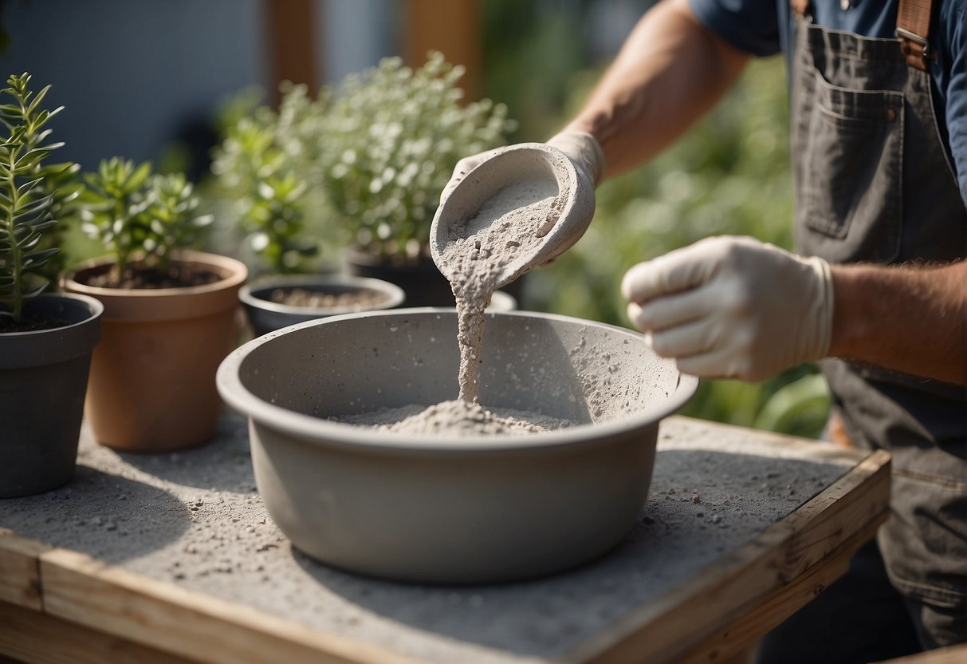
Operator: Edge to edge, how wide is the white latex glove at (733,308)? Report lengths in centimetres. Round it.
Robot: 10 cm
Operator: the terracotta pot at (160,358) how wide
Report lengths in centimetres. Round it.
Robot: 16 cm
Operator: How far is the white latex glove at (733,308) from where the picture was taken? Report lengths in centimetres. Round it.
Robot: 112 cm
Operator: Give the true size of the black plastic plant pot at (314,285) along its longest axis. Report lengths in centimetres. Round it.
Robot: 17 cm
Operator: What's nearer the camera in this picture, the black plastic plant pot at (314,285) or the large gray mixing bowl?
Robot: the large gray mixing bowl
